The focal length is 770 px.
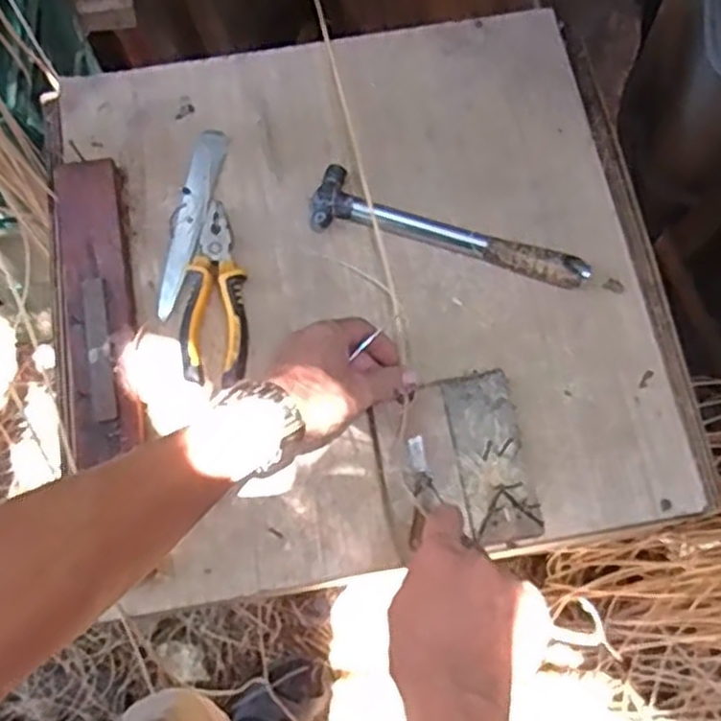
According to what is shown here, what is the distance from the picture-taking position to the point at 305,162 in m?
0.671

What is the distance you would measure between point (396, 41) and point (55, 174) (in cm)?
33.0

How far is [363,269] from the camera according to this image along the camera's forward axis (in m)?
0.645

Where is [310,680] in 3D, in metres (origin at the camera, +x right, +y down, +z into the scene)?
(-0.078, 0.498, 1.194)

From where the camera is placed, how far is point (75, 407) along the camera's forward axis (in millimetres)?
579

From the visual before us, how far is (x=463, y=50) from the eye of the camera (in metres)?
0.706

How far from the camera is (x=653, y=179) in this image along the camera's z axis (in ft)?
3.623

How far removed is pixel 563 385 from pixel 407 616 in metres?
0.248

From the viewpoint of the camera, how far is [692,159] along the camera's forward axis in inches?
39.56

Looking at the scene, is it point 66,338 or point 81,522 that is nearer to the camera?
point 81,522

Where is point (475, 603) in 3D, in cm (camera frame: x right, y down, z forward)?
(6.5, 13.7, 43.2)

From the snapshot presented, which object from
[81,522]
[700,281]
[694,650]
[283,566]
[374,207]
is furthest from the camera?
[700,281]

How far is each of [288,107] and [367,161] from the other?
97mm

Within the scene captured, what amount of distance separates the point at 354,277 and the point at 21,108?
1.426 ft

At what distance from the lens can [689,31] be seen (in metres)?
0.873

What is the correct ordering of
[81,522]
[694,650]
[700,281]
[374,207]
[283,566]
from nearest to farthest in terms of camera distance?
[81,522] < [283,566] < [374,207] < [694,650] < [700,281]

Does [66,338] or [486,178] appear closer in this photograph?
[66,338]

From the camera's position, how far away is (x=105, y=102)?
693 mm

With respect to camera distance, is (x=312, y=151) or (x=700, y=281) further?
(x=700, y=281)

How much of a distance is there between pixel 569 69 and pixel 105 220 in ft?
1.430

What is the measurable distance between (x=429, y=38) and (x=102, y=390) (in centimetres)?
43.2

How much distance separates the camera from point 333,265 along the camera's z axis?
64.6 centimetres

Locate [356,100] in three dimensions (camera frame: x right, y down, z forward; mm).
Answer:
(-4, -232, 682)
